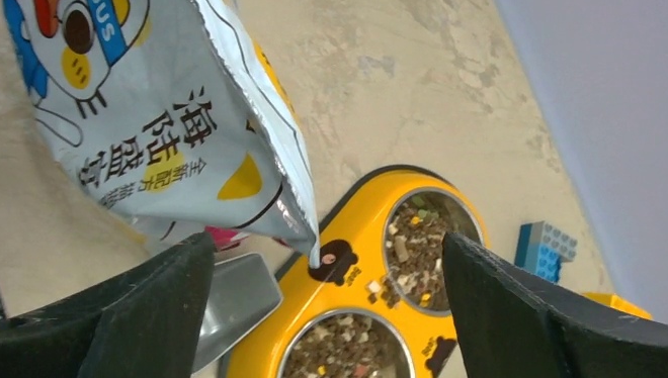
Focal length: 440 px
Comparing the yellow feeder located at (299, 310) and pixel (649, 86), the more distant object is pixel (649, 86).
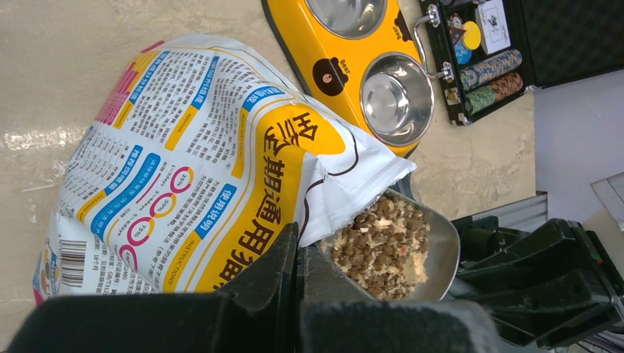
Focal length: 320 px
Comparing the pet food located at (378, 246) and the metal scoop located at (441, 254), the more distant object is the metal scoop.
